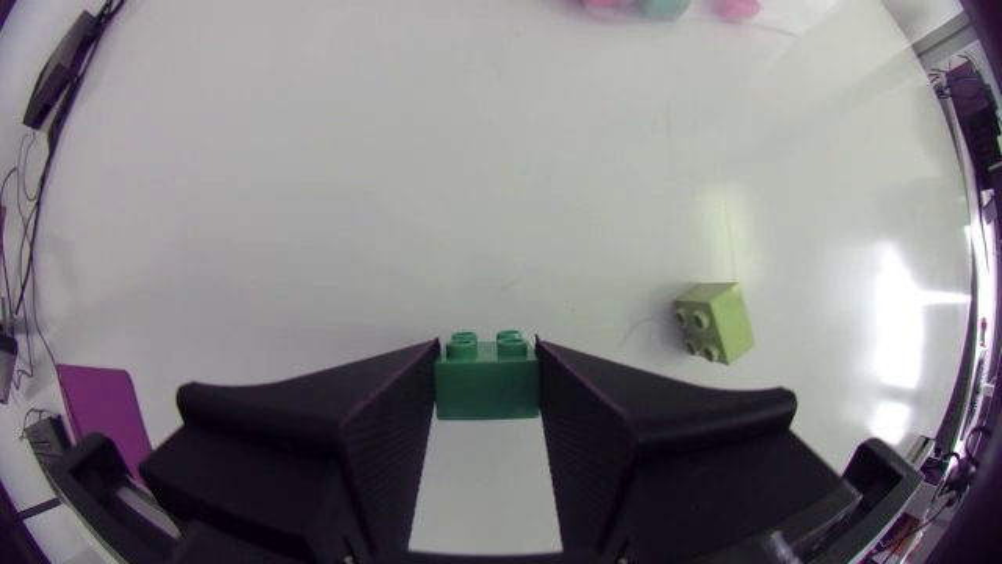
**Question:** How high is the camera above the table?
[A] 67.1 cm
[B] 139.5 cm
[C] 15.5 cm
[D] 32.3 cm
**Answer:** C

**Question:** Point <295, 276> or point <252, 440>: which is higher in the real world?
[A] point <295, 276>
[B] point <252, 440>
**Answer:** B

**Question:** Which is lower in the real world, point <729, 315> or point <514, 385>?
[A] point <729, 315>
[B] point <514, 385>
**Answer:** A

